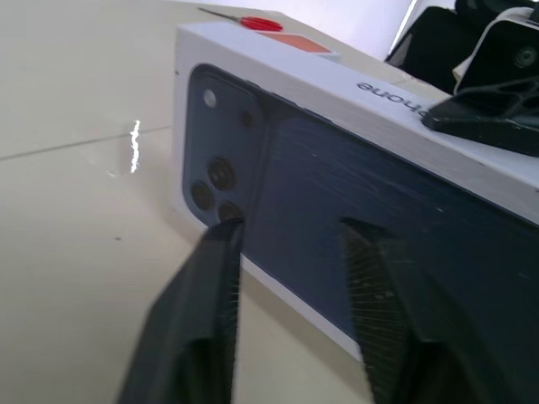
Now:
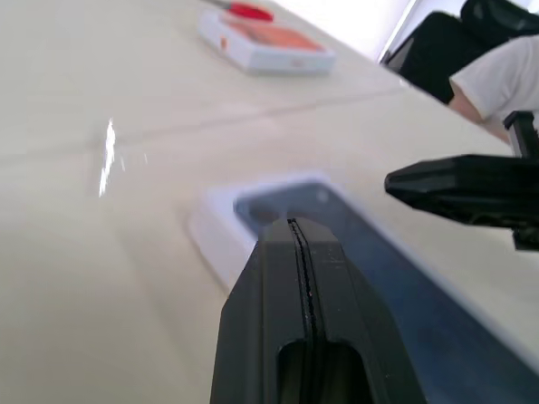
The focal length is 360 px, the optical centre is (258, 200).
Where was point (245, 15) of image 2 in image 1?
[258, 28]
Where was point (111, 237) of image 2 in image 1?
hidden
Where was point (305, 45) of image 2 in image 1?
[313, 47]
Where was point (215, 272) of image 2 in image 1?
hidden
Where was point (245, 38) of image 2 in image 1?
hidden
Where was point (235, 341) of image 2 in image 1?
on the gripper
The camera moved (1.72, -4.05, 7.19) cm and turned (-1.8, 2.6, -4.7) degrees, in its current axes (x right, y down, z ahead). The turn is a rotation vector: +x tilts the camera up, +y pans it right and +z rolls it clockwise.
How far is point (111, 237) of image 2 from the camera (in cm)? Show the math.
Match in image 1: hidden, so can't triangulate
Depth ≈ 16.8 cm
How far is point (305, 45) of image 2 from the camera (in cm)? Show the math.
Match in image 1: (313, 47)
Lens distortion: small
Corrected for the turn = (313, 47) rotated by (1.8, -2.6, 4.7) degrees = (310, 39)
Disparity in y = 39 - 45 = -6 px, too small to triangulate
Depth ≈ 48.0 cm
